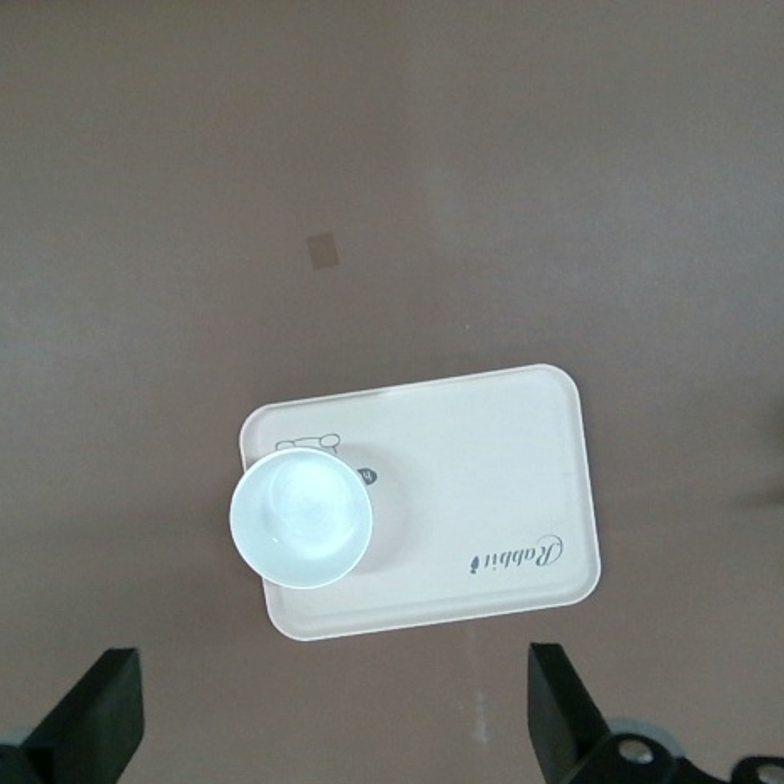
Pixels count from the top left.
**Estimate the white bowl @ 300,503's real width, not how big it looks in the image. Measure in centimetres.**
About 11.7 centimetres.

